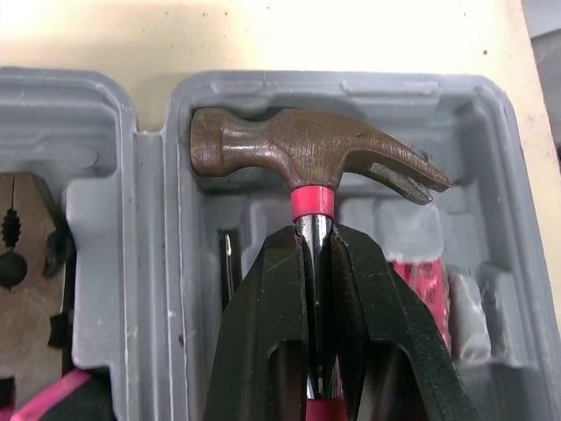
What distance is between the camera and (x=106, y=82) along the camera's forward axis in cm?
9.9

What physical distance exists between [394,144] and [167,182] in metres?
0.07

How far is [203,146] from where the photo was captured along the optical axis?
0.325ft

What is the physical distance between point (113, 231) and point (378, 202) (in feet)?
0.26

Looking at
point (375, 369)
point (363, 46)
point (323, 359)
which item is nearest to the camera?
point (375, 369)

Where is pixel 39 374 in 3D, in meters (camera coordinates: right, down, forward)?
(-0.062, 0.042, 0.087)

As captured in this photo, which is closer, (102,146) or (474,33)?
(102,146)

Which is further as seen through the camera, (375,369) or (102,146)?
(102,146)

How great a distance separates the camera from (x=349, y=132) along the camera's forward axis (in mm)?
100

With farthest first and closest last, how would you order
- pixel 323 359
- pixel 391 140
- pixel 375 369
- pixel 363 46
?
pixel 363 46 → pixel 391 140 → pixel 323 359 → pixel 375 369

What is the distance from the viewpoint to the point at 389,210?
110 millimetres

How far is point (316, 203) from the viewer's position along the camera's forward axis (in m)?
0.10

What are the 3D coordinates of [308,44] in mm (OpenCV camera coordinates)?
(11, -65, 134)

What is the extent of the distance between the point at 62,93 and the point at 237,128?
0.173 ft

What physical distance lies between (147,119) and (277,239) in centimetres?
6.7

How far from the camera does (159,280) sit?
0.10 m

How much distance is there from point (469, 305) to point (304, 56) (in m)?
0.11

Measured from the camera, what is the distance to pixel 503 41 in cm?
15.0

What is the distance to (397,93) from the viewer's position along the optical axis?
11.5 cm

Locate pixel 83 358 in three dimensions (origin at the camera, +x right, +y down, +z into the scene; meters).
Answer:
(-0.052, 0.039, 0.089)

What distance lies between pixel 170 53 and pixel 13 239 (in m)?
0.08

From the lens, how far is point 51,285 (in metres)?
0.09

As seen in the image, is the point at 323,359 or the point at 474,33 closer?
the point at 323,359
